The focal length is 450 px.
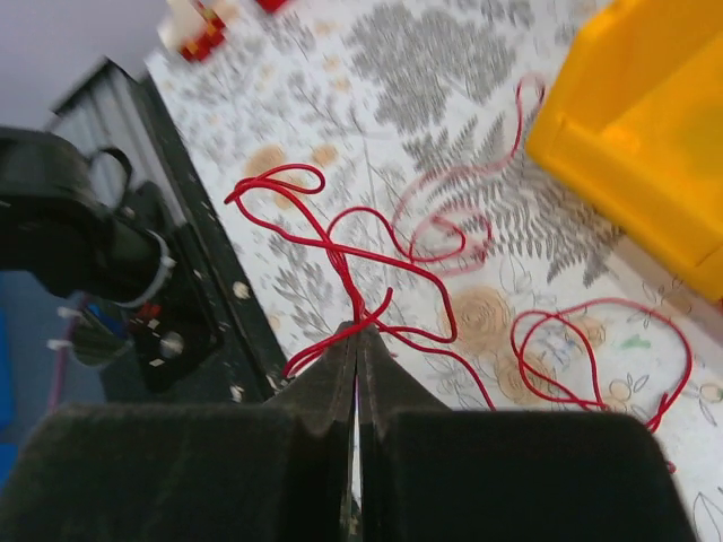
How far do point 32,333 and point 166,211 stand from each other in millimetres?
178

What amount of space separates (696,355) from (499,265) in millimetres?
103

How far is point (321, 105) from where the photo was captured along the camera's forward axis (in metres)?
0.362

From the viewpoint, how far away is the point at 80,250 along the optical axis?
0.282m

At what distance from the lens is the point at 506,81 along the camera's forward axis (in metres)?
0.299

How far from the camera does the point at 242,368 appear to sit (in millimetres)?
313

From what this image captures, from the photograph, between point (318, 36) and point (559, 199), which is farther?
point (318, 36)

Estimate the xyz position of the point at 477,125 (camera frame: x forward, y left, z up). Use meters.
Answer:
(0.297, -0.077, 0.101)

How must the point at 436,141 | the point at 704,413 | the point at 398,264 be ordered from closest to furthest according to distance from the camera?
1. the point at 704,413
2. the point at 398,264
3. the point at 436,141

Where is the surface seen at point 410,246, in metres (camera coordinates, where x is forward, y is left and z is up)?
(0.286, -0.031, 0.019)

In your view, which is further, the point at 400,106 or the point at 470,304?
the point at 400,106

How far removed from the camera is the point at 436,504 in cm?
2.9

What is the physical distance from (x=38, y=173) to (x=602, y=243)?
32.4cm

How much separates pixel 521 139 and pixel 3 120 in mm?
577

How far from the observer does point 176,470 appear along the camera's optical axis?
0.031m

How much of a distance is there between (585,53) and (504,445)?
0.225 metres

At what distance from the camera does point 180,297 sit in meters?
0.350

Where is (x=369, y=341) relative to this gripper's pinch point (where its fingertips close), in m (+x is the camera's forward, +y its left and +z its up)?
(-0.029, -0.004, 0.001)

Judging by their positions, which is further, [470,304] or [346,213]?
[346,213]

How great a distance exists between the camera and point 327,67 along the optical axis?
37.4 cm

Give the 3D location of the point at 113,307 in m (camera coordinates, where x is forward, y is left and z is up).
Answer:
(0.379, 0.214, -0.027)

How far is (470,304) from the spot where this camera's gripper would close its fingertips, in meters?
0.127

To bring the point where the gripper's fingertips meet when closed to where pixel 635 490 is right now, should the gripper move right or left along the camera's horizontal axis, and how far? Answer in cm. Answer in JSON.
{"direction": "right", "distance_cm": 2.0}

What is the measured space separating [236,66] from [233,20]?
2.73 inches

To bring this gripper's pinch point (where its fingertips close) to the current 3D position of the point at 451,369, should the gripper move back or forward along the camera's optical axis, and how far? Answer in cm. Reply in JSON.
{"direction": "forward", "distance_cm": 10.1}

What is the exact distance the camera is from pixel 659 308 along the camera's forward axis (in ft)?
0.720

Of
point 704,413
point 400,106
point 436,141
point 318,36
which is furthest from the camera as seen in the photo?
point 318,36
